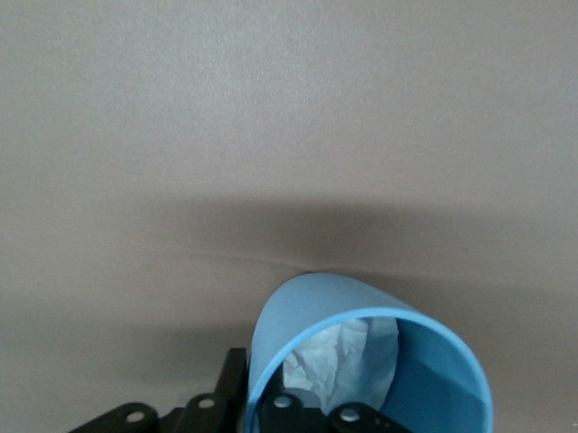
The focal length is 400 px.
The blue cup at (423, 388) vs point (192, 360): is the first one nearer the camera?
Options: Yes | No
Yes
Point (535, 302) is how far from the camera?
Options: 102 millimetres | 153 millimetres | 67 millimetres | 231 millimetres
231 millimetres
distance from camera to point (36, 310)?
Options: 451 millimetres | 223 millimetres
223 millimetres
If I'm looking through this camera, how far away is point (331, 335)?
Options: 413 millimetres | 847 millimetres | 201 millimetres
201 millimetres
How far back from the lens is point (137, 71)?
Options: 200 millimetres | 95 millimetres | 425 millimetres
200 millimetres
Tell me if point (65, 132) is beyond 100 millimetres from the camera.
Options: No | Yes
Yes
